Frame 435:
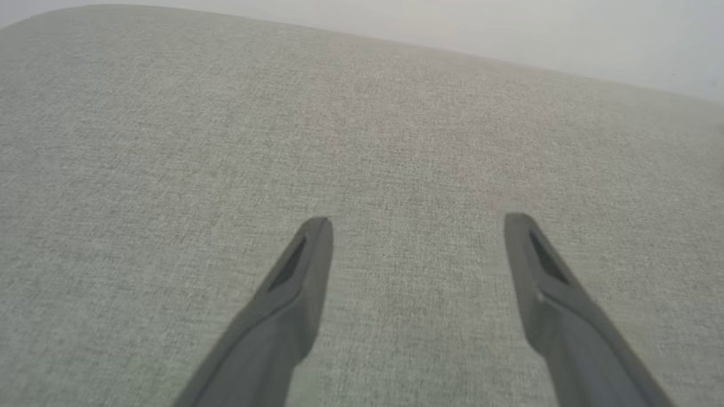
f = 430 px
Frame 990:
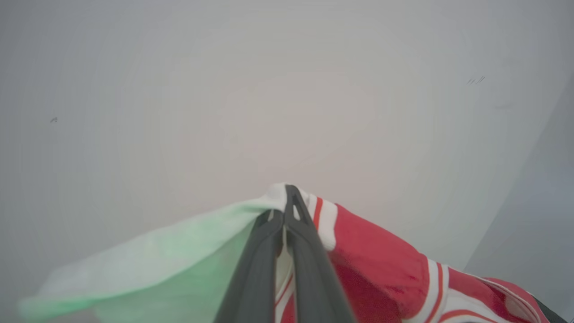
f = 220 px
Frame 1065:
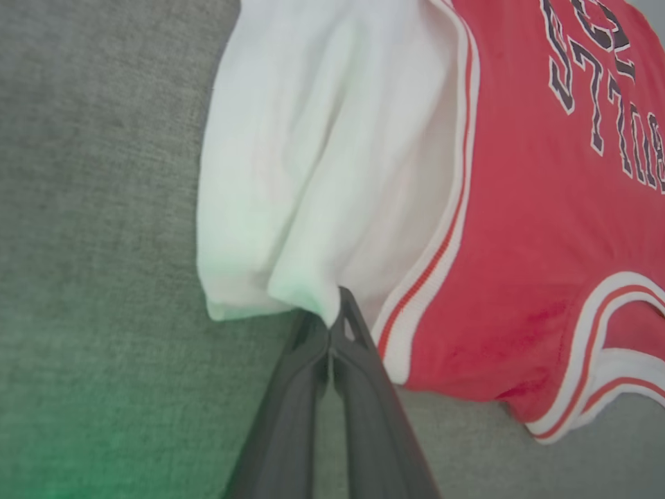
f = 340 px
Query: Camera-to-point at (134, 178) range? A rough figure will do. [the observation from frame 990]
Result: Around 0.27 metres.
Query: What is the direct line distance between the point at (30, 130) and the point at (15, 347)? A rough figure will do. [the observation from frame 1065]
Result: Around 0.05 metres.
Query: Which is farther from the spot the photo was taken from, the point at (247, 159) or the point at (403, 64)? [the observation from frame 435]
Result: The point at (403, 64).
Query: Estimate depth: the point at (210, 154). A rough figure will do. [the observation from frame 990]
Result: Around 0.30 metres.
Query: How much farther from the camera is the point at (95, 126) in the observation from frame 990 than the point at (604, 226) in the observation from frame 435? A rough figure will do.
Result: 0.06 metres.
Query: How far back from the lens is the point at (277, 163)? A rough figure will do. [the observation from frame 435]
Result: Around 0.24 metres.
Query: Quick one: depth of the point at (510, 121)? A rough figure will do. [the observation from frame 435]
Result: Around 0.28 metres.
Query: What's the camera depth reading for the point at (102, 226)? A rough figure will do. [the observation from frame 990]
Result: Around 0.26 metres.
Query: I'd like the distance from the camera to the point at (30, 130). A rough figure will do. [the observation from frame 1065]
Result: Around 0.08 metres.
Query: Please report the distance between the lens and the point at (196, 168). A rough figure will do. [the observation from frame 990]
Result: Around 0.29 metres.
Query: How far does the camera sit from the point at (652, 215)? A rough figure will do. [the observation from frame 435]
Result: Around 0.22 metres.
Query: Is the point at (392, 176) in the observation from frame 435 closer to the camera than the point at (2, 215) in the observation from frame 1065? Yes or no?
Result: No.
